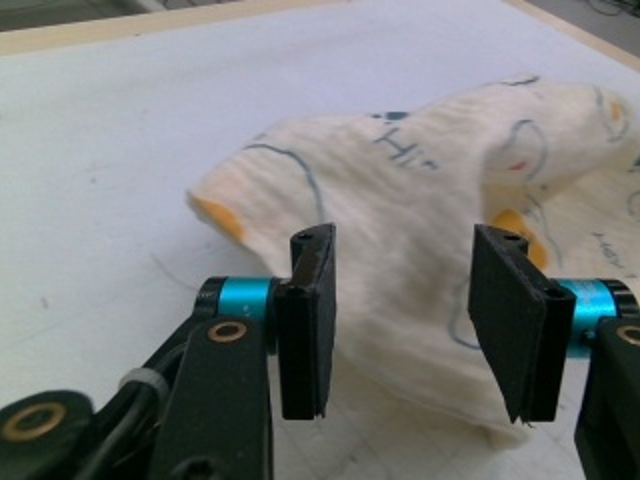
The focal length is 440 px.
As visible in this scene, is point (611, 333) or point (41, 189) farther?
point (41, 189)

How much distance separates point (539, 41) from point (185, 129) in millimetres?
368

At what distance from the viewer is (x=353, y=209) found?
0.469 ft

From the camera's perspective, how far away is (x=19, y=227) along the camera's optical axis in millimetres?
201

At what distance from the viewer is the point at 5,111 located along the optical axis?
252 millimetres

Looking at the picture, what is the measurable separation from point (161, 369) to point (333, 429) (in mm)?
100

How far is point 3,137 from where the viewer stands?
0.781ft

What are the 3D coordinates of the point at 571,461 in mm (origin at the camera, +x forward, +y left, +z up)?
(154, -95, -83)

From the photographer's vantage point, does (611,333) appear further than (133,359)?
No

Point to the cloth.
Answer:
(419,171)

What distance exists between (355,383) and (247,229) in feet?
0.239

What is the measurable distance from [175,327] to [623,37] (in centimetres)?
296.0

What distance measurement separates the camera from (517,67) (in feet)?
1.225

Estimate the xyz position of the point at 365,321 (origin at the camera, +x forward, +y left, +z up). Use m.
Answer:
(0.121, -0.013, -0.023)

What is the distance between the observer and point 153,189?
8.83 inches

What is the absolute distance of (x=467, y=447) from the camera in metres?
0.155

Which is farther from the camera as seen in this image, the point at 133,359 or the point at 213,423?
the point at 133,359

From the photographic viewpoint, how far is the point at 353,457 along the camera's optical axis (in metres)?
0.149
